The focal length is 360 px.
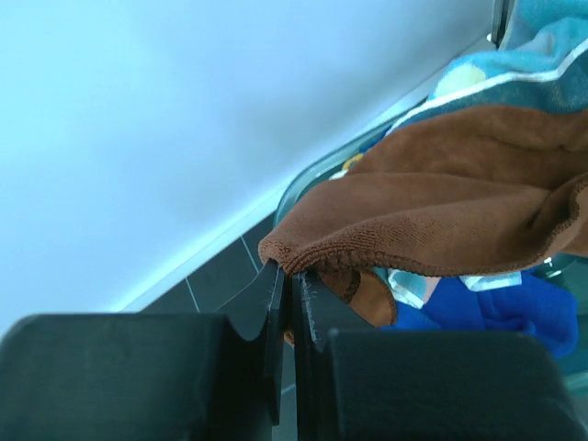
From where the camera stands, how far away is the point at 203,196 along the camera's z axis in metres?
0.406

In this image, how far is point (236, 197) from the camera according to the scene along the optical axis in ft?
1.446

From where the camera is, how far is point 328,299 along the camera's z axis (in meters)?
0.095

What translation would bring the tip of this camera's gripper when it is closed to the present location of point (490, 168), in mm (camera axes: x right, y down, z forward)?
(136, -53, 95)

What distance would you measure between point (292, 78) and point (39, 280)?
0.350 metres

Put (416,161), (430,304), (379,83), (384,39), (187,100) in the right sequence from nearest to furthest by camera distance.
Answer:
(416,161) < (187,100) < (430,304) < (384,39) < (379,83)

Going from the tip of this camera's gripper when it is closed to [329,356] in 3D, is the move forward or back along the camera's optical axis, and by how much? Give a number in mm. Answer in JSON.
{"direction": "back", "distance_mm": 106}

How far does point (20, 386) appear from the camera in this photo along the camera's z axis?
0.030 meters

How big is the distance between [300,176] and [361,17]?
0.145 meters

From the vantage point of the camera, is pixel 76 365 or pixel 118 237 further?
pixel 118 237

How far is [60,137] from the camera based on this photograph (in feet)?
0.863

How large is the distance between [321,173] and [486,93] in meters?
0.146

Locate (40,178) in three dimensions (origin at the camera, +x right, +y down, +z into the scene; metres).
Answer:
(-0.204, -0.033, 0.285)

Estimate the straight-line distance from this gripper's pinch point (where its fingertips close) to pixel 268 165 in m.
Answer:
0.281

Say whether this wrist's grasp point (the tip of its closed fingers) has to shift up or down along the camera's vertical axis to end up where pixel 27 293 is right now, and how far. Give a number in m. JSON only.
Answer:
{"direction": "down", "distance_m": 0.066}

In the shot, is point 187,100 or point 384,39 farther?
point 384,39

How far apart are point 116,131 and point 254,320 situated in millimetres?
259

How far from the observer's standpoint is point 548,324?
294 mm

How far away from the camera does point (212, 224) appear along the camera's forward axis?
1.532 feet

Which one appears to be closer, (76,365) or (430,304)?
(76,365)

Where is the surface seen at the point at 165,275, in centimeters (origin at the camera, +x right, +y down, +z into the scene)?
(-18.5, 7.8, 51.1)

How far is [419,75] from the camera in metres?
0.399

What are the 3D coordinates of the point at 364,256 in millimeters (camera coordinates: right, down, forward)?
(26, 14, 136)

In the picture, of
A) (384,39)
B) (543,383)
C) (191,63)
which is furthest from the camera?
(384,39)

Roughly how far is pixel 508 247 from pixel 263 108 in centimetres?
23.8

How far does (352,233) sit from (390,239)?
0.066ft

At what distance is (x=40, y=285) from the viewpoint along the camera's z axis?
404mm
